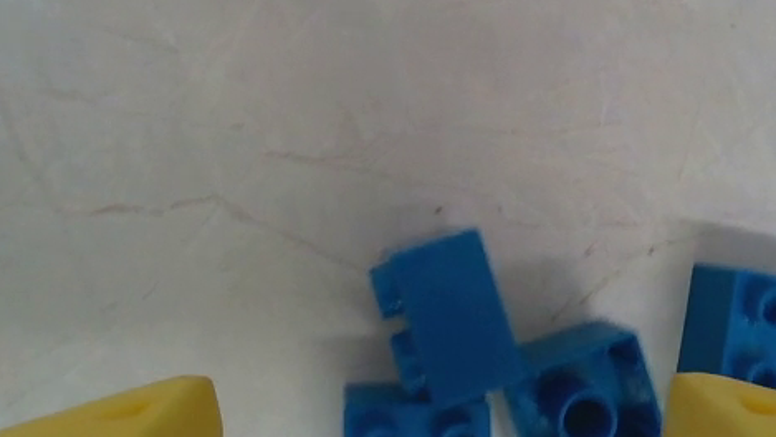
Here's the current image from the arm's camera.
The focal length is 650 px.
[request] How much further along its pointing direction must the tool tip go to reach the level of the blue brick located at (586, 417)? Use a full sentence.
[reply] The remaining forward travel before the fingers are even with the blue brick located at (586, 417) is 35 millimetres.
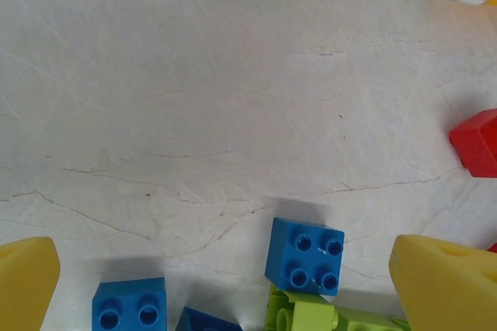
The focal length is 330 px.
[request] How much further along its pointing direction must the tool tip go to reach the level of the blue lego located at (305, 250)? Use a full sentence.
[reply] The remaining forward travel before the fingers are even with the blue lego located at (305, 250) is 47 millimetres.
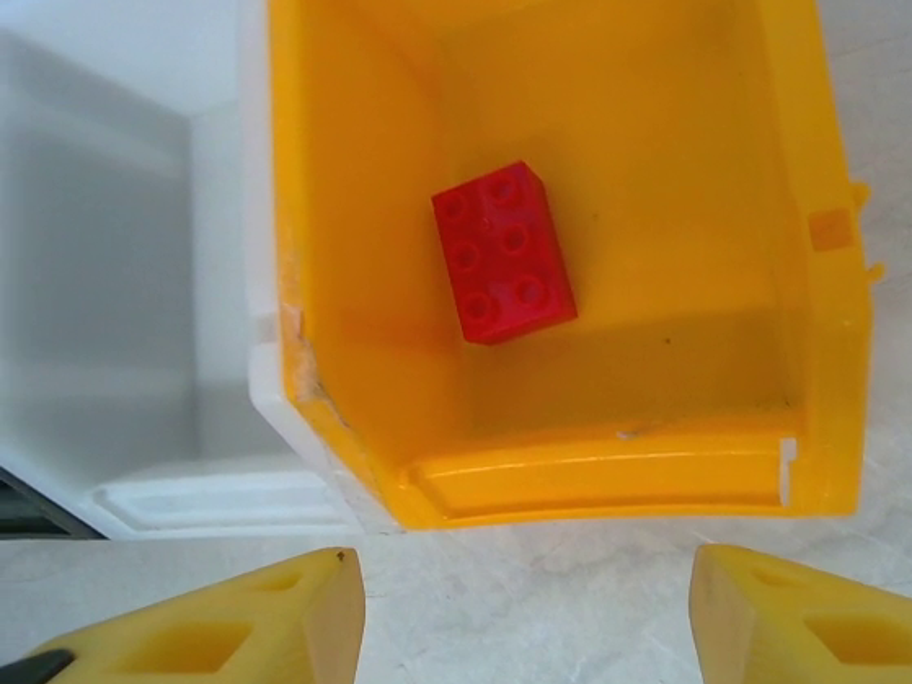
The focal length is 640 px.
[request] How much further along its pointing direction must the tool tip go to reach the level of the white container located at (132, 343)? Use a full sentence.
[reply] The remaining forward travel before the fingers are even with the white container located at (132, 343) is 143 millimetres.
